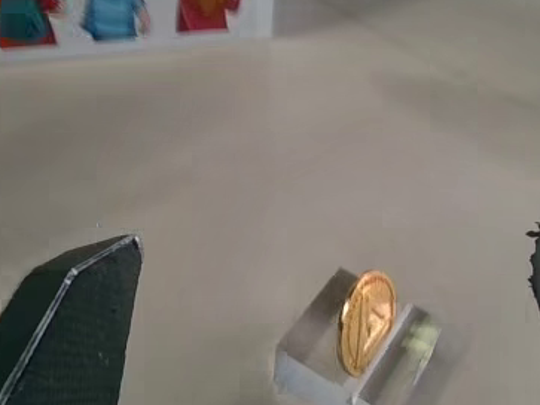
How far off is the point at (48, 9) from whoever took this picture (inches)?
I'd say 9 in.
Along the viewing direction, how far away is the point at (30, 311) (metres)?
It's roughly 0.07 m from the lens.
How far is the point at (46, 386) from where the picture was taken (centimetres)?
Roughly 7 cm from the viewpoint.
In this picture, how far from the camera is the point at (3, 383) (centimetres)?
Depth: 6 cm.
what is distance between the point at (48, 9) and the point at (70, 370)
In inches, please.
It's about 7 in.
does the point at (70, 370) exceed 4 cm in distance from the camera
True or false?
true
